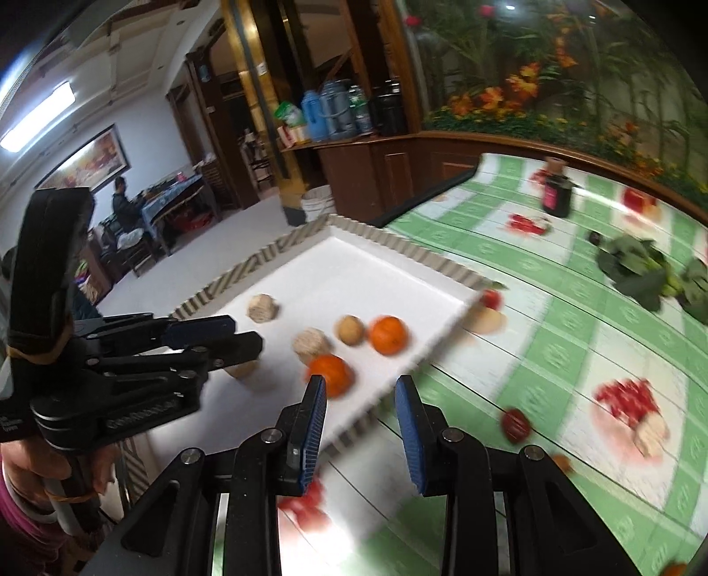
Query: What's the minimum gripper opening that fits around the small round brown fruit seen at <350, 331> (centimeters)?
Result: 2.5
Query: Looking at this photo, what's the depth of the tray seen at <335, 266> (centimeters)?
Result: 31.4
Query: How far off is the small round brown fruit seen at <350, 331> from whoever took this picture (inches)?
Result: 8.8
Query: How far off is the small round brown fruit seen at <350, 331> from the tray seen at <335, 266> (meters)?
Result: 0.116
